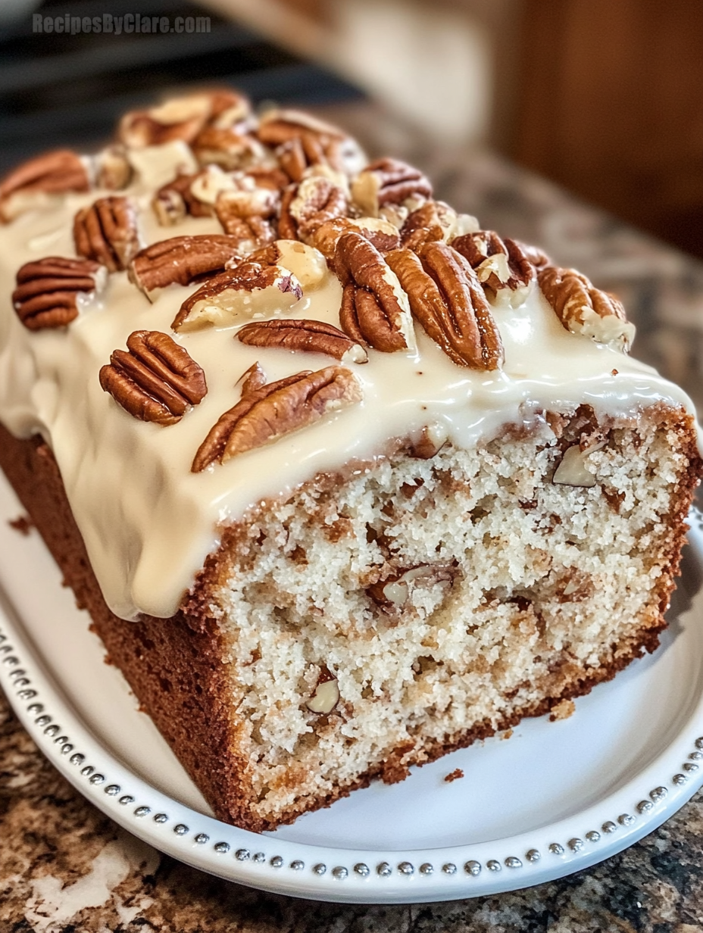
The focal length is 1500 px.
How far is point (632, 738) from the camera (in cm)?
31.8
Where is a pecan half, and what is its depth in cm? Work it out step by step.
Position in the image: (277, 413)
Edges: (195, 455), (352, 375)
Apparent span = √((352 − 195)² + (455 − 375)²) = 176 px
Real span ≈ 3.3 cm
Depth = focal length × real span / apparent span = 1500 × 3.3 / 176 = 28.1 cm
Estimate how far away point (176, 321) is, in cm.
31.0
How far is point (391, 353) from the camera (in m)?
0.295
